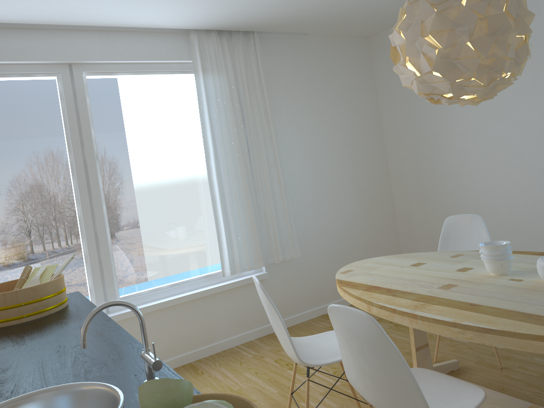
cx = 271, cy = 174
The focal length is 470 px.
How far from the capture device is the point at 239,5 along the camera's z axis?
356 cm

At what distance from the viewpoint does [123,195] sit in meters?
3.72

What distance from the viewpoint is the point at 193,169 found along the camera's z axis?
4046mm

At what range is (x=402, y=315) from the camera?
206cm

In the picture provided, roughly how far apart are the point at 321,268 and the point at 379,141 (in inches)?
59.9

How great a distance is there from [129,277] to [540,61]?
3.60 m

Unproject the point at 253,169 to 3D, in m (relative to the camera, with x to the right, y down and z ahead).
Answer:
(-0.17, -0.04, 4.14)

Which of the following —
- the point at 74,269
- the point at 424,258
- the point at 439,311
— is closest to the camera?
the point at 439,311

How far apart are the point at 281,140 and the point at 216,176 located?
31.2 inches

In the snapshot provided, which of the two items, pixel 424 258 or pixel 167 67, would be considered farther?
pixel 167 67

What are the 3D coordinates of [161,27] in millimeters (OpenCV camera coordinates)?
(-885, -1181, 3777)

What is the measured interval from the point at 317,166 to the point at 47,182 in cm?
240

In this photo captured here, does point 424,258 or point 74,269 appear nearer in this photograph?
point 424,258

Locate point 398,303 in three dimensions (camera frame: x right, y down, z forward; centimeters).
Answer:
(58, 59, 217)

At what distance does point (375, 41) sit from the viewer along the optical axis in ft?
16.5

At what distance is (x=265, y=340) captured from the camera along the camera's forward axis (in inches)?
159

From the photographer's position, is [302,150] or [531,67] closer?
[531,67]

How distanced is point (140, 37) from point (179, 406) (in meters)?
3.59

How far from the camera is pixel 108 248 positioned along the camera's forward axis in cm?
360

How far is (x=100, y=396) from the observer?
115cm

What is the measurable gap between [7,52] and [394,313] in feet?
10.1

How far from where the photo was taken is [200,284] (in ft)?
13.0

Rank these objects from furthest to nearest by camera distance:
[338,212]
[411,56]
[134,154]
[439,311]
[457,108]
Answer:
[338,212] > [457,108] > [134,154] > [411,56] > [439,311]
